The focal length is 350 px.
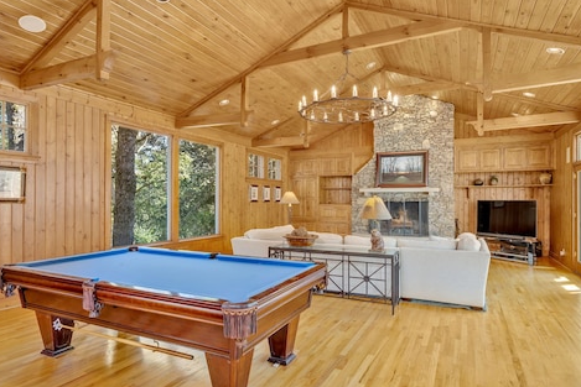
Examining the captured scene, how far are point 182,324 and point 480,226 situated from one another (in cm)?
849

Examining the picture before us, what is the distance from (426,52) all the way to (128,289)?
19.5 ft

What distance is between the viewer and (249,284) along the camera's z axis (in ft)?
7.88

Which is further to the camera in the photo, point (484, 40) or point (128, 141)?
point (128, 141)

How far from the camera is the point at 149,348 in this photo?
2.47 m

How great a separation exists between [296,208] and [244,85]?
17.0 ft

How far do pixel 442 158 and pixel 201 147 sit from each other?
235 inches

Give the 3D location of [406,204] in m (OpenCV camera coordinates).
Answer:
(3.11, 0.31, 9.18)

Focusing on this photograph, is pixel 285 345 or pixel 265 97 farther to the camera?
pixel 265 97

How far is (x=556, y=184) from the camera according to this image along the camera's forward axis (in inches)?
301

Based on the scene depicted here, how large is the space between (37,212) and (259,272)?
12.1 ft

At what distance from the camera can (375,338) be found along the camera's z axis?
135 inches

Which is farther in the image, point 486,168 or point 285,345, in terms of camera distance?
point 486,168

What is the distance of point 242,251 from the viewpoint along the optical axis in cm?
560

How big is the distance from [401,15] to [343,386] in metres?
4.54

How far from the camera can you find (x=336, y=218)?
10283 millimetres

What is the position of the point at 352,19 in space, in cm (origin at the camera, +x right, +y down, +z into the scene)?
(100, -280, 562)

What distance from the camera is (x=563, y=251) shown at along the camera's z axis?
7.12 metres

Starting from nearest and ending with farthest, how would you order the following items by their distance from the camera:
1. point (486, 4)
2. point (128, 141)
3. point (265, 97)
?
point (486, 4) → point (128, 141) → point (265, 97)

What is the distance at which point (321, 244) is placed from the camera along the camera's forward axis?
505cm

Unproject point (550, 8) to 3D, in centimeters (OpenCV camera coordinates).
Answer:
(268, -191, 353)

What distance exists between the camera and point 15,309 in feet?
14.7

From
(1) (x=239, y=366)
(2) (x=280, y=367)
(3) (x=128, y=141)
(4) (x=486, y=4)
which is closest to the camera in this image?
(1) (x=239, y=366)
